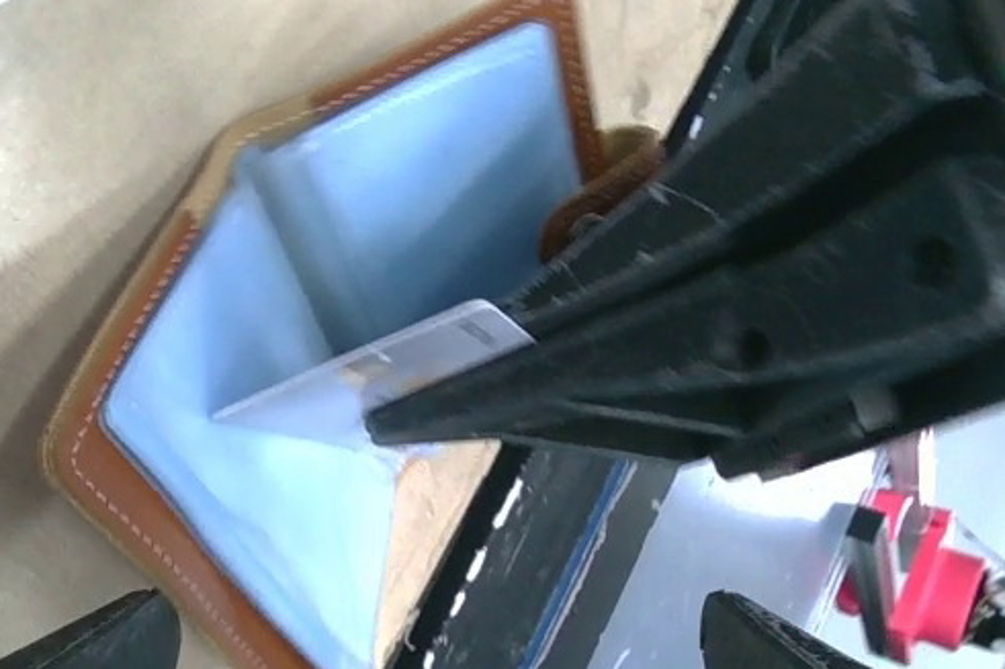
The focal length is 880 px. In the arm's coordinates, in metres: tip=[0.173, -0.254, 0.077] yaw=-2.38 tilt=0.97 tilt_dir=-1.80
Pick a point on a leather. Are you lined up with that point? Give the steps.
Leather: at (109, 483)
Spot straight below the gripper: (280, 542)
Gap right in the image ≈ -0.034 m
Gap up in the image ≈ 0.023 m
Image right, in the arm's axes = (cos(yaw), sin(yaw)) = (cos(-2.38), sin(-2.38)) = (-0.724, -0.690)
Image up, in the arm's axes = (-sin(yaw), cos(yaw)) = (0.690, -0.724)
Move = gap right · image right + gap up · image up = -0.034 · (-0.724, -0.690) + 0.023 · (0.690, -0.724) = (0.040, 0.007) m
New position = tip + move = (0.173, -0.254) + (0.040, 0.007) = (0.213, -0.247) m
Length of the move = √(0.040² + 0.007²) = 0.041 m
Lined up (within 0.02 m)? 0.041 ≥ 0.02, so no
